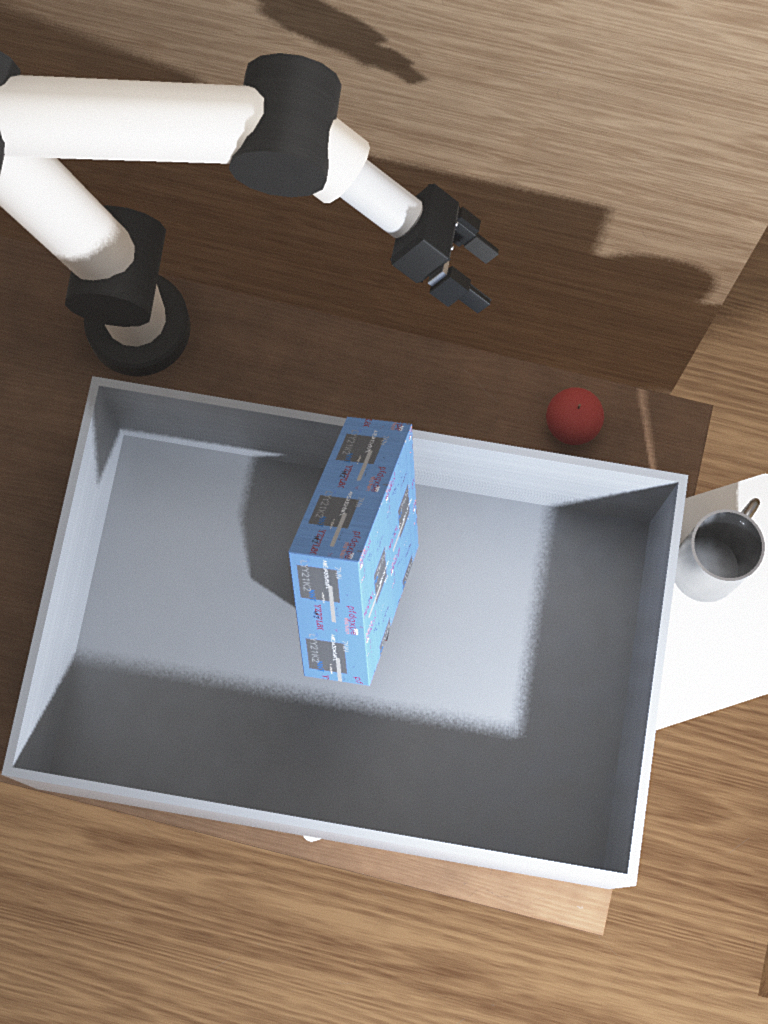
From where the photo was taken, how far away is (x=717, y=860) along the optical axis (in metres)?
2.285

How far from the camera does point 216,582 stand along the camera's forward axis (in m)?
1.717

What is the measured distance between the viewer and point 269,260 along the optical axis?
2.227 metres

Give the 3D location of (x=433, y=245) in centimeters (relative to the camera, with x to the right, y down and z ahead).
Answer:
(4.5, -24.2, 145.6)

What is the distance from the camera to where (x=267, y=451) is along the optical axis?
172.4 centimetres

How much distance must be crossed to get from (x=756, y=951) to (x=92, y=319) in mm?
1312

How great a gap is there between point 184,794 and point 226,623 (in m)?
0.184

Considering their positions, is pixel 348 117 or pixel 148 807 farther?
pixel 348 117

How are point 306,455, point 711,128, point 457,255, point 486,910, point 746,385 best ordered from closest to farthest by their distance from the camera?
point 711,128, point 306,455, point 457,255, point 486,910, point 746,385

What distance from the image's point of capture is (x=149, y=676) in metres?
1.692

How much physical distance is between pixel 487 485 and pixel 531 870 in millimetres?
409

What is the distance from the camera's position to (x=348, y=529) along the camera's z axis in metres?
1.410

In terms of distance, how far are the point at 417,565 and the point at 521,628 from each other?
0.427ft

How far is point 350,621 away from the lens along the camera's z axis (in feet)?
4.690

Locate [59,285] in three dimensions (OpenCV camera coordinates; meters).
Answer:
(-0.366, -0.255, 1.804)

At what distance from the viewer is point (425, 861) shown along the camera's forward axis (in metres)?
1.651

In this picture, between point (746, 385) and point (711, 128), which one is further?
point (746, 385)
